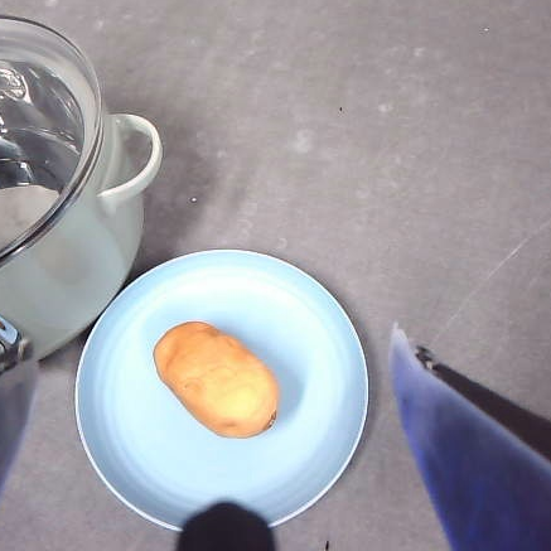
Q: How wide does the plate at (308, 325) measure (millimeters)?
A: Probably around 200 mm.
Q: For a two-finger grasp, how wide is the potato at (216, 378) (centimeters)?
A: About 5.4 cm.
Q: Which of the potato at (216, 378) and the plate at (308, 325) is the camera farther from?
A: The plate is further away.
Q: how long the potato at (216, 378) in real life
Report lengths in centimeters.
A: Probably 9.1 cm.
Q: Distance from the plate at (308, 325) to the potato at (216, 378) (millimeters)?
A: roughly 97 mm
